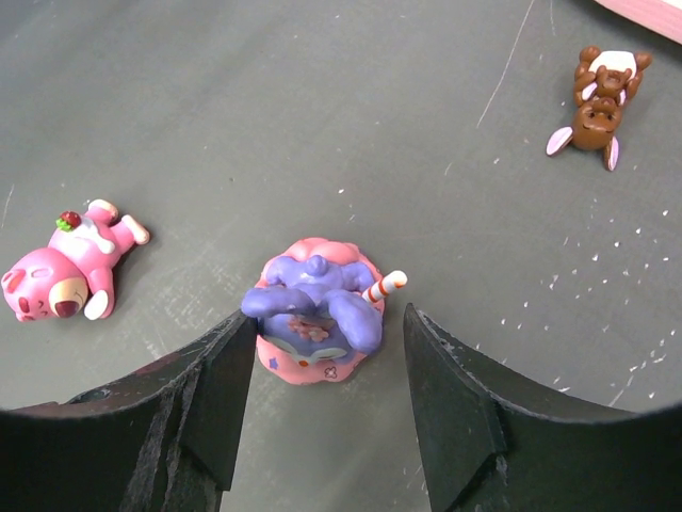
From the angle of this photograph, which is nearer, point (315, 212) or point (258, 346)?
point (258, 346)

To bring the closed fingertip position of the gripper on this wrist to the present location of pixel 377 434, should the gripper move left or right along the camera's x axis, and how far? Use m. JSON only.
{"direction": "right", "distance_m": 0.019}

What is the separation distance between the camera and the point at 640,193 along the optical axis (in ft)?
0.628

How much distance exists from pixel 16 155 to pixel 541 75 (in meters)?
0.304

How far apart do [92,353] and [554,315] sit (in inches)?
8.50

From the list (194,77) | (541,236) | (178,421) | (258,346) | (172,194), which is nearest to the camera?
(178,421)

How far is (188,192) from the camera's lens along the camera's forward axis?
8.81 inches

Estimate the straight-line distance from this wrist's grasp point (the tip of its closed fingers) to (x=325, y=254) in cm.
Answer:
3.0

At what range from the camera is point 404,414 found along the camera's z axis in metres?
0.175

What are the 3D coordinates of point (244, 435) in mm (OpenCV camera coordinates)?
(-42, 76, 181)

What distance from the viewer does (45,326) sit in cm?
20.9

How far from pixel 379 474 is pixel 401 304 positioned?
71mm

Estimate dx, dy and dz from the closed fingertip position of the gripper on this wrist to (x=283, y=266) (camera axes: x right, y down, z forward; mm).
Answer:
(-19, -18, 19)

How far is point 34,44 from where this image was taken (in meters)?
0.276

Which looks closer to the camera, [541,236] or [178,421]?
[178,421]

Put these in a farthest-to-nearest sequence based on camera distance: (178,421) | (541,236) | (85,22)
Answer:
1. (85,22)
2. (541,236)
3. (178,421)

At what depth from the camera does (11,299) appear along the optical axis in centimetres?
18.0

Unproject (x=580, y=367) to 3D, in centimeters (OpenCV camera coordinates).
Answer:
(9.9, 4.5, 17.2)

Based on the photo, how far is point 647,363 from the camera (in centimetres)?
16.9

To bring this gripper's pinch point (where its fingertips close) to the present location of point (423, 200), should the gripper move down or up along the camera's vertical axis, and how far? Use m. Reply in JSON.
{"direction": "up", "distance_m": 0.049}

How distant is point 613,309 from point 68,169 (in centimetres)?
29.1

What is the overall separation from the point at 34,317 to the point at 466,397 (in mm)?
194

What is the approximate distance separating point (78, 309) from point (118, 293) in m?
0.020

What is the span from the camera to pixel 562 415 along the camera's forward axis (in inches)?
2.41

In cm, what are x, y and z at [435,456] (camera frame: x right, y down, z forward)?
(2.3, 4.9, 10.3)

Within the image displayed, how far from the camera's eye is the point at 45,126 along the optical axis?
25.2 cm

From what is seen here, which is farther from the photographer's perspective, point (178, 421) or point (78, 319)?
point (78, 319)
